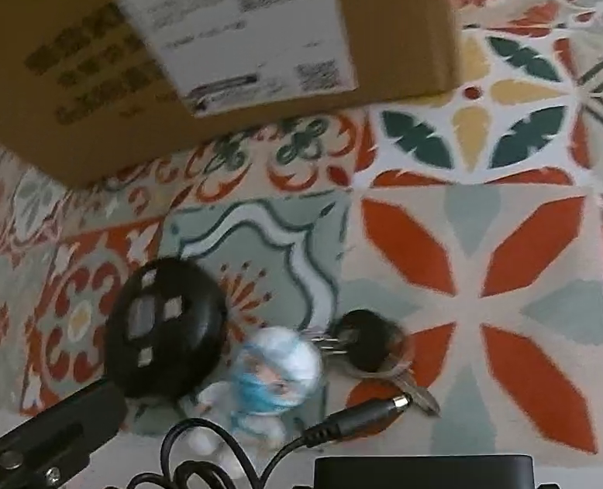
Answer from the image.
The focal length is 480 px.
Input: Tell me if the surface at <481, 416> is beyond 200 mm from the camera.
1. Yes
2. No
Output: 2.
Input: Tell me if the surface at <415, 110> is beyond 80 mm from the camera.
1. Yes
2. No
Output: 1.
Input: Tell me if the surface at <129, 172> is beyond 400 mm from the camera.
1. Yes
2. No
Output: 2.
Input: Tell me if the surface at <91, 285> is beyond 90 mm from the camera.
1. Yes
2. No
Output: 1.
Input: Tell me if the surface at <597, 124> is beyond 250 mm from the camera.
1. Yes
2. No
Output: 2.
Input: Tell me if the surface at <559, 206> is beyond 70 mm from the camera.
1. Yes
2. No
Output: 1.
